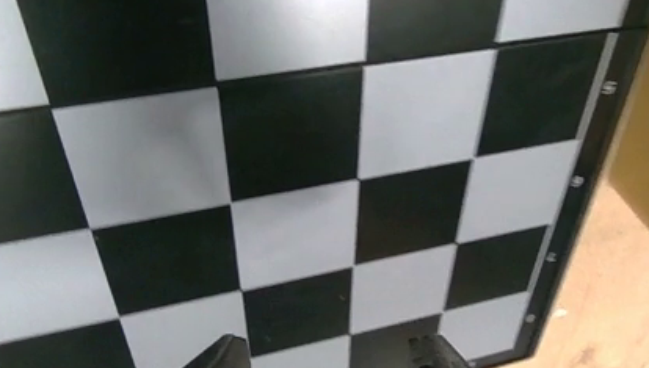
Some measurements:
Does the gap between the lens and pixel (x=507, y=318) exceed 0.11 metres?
Yes.
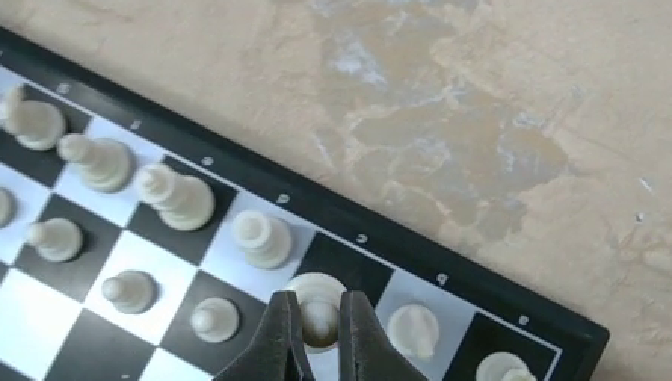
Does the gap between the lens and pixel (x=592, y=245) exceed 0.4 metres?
No.
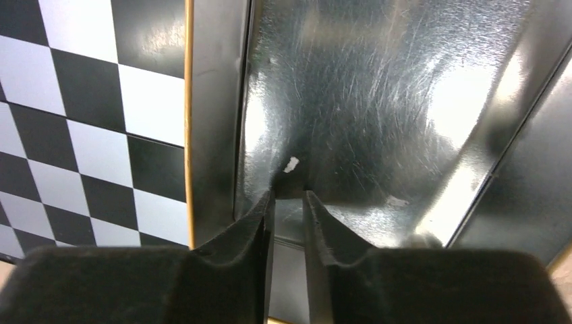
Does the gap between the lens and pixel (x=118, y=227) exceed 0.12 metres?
Yes.
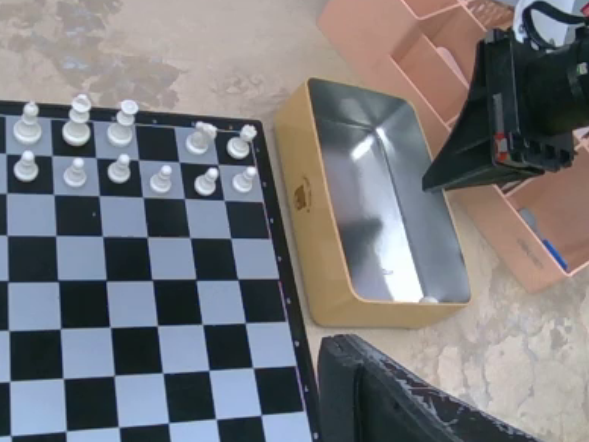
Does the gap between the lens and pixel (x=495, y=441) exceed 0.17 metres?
No.
